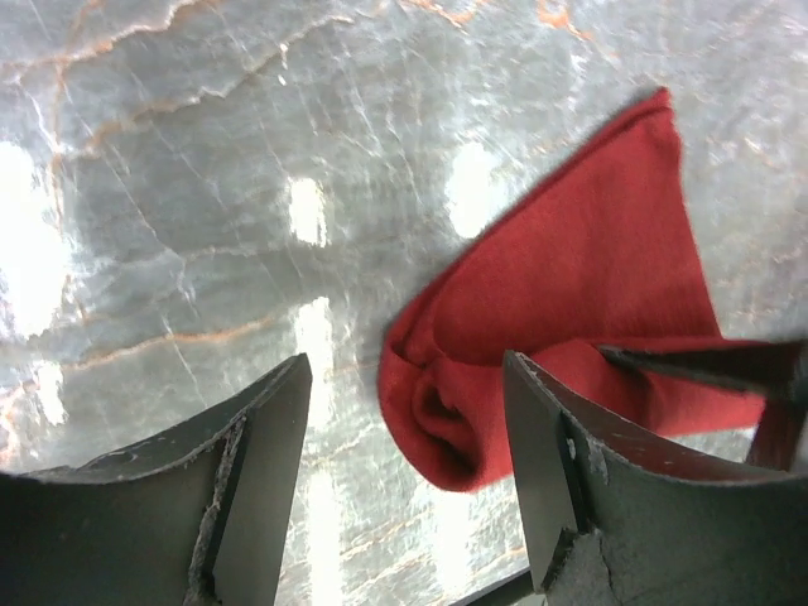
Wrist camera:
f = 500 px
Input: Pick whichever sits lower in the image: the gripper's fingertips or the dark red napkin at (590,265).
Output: The gripper's fingertips.
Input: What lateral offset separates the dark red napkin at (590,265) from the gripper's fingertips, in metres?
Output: Right 0.093 m.
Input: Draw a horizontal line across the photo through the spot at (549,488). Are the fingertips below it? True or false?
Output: False.
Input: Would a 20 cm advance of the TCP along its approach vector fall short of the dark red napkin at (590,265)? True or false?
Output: False.
